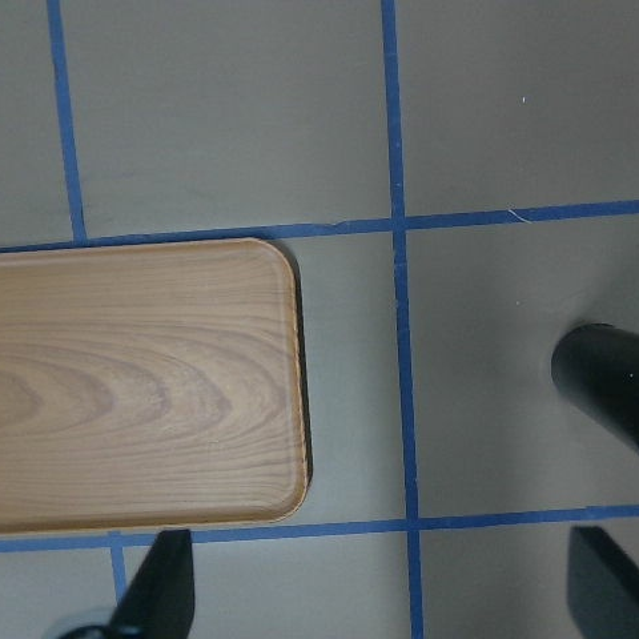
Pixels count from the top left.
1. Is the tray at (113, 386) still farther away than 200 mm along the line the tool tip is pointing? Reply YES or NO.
YES
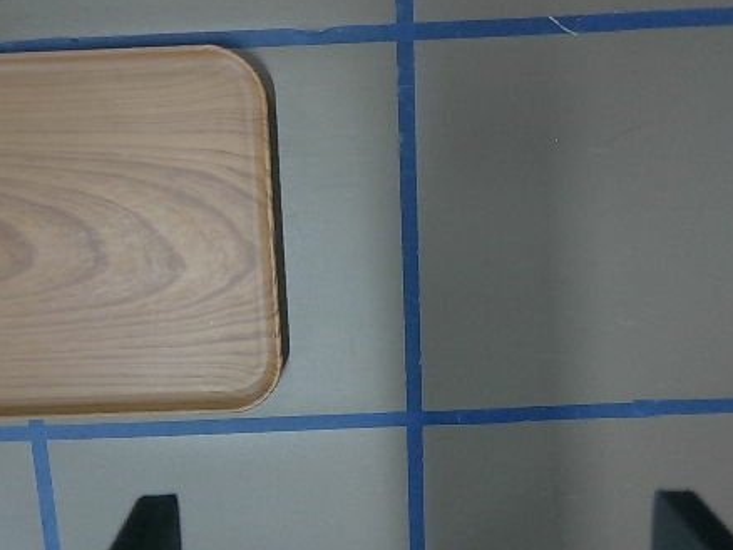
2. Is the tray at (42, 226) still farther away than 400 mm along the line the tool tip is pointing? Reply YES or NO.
NO
